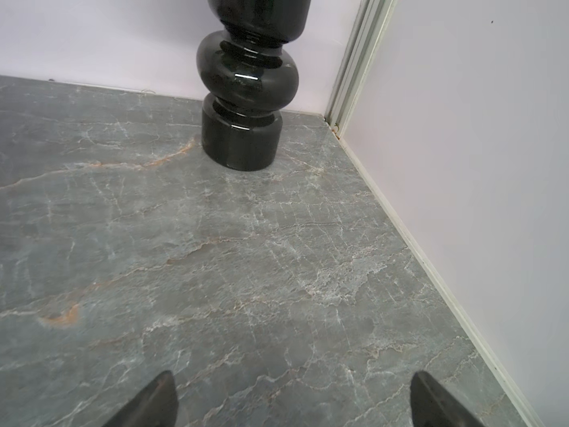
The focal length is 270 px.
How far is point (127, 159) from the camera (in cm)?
27.9
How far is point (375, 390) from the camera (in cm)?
19.3
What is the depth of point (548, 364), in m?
0.24
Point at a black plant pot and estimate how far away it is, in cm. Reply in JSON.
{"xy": [247, 69], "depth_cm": 24.8}
